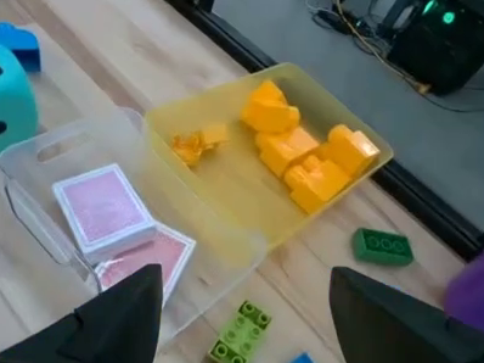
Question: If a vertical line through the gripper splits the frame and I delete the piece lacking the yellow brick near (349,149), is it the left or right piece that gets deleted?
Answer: Left

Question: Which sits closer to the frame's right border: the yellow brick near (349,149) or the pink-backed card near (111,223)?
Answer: The yellow brick

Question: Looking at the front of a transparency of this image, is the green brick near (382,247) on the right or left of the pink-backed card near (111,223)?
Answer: Right

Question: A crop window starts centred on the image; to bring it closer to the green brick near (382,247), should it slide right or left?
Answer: Right

